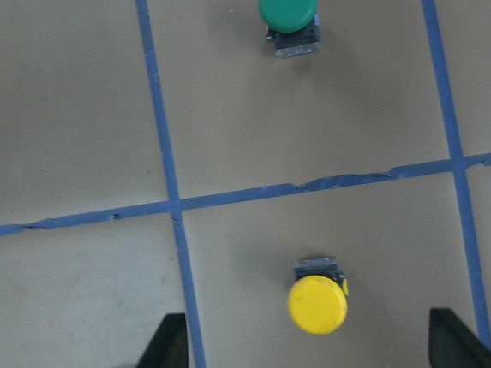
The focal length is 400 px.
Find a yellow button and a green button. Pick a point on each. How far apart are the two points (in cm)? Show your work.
Yellow button: at (317, 302), depth ≈ 25.4 cm
Green button: at (288, 2), depth ≈ 25.1 cm
Difference in the image plane ≈ 19.1 cm
Depth difference = 25.4 - 25.1 = 0.3 cm
Distance = sqrt(difference in the image plane^2 + depth difference^2) = sqrt(19.1^2 + 0.3^2) = 19.1 cm
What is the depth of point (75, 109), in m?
0.36
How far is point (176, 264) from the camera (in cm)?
34.9
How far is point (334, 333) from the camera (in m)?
0.33
